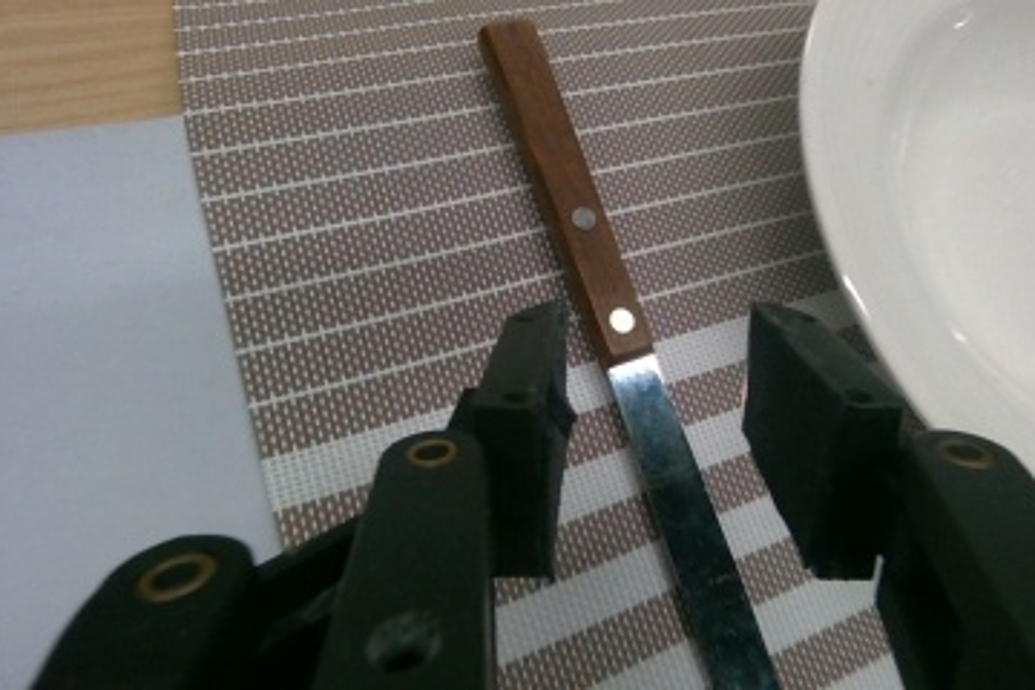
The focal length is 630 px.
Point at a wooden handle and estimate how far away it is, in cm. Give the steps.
Location: (513, 50)
Endpoints: (539, 200), (590, 180)
Span in the image = √((590 - 539)² + (200 - 180)²) = 55 px
True span ≈ 1.4 cm
Distance from the camera = focal length · true span / span in the image = 630 · 1.4 / 55 = 16.0 cm
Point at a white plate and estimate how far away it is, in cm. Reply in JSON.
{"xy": [1004, 113], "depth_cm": 20.1}
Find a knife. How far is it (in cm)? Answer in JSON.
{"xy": [723, 628], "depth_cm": 14.2}
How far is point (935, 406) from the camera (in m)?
0.135
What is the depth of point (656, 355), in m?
0.161
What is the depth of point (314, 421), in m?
0.138
